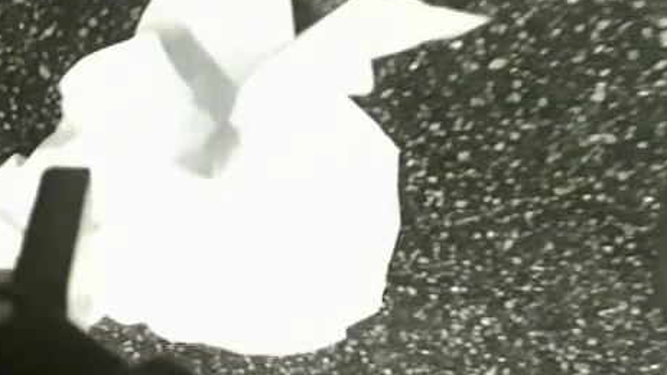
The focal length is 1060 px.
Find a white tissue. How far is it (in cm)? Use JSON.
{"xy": [249, 204], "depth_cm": 30.4}
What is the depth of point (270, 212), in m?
0.304
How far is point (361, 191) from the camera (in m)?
0.295
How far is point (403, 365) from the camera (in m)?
0.326
